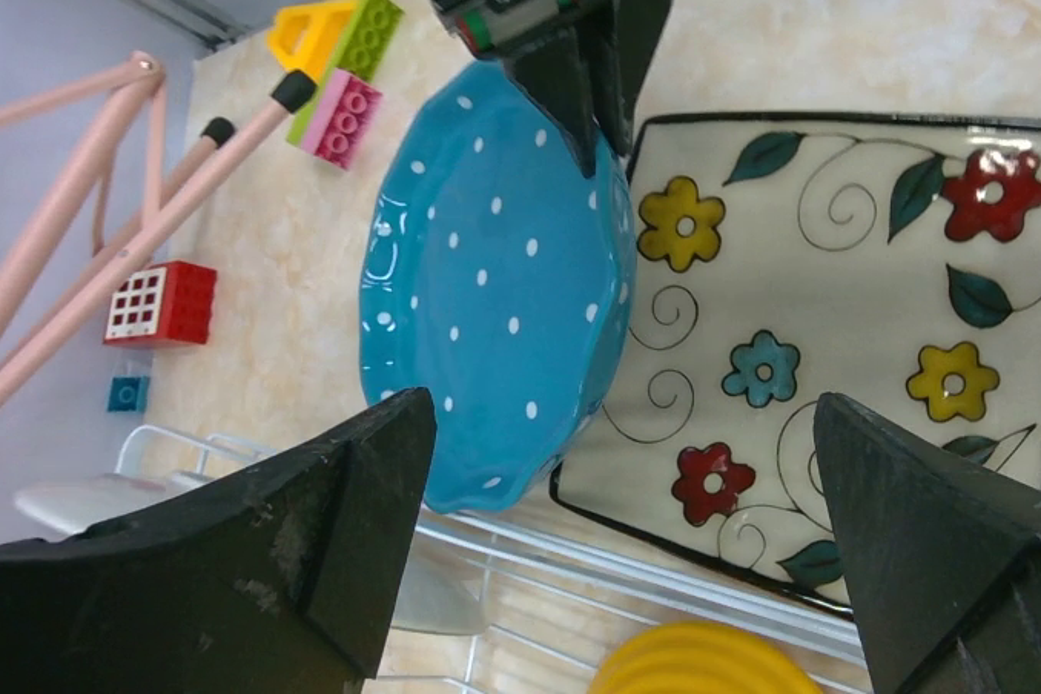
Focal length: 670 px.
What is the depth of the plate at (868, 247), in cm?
29.5
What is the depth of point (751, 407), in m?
0.311
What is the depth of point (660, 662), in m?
0.275
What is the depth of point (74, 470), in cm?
53.7
